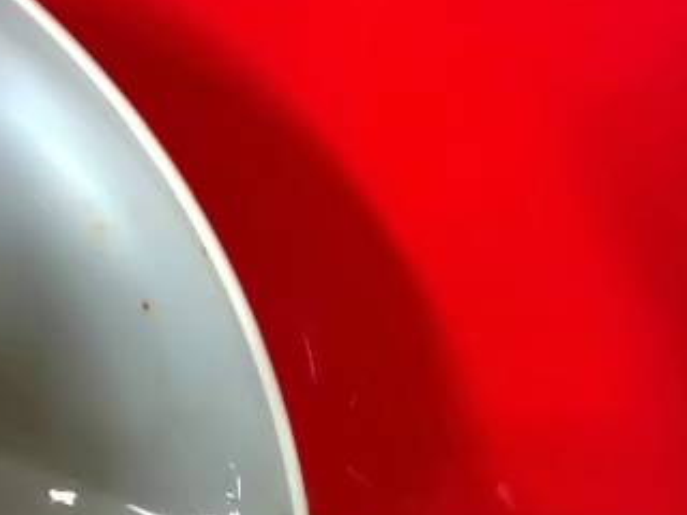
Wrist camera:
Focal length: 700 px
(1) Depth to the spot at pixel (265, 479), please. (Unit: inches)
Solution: 4.0 inches
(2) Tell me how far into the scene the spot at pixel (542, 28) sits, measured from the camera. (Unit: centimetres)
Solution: 11.0 centimetres
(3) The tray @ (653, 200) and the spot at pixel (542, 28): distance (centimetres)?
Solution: 3.2 centimetres
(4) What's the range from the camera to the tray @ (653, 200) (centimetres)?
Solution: 11.3 centimetres
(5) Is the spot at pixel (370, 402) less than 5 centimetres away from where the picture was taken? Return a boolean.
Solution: False
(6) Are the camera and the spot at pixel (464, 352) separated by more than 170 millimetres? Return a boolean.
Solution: False
